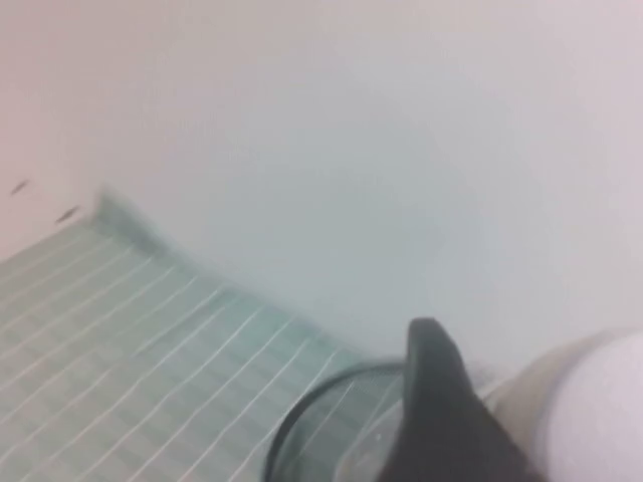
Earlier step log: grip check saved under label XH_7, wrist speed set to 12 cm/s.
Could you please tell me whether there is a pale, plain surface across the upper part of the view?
Yes, a pale, plain surface fills much of the upper part of the view.
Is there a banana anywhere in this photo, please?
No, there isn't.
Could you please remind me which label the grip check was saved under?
XH_7
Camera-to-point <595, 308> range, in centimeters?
60.6
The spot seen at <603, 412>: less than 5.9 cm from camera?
no
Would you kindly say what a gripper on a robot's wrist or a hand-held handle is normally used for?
Grasping and holding objects.
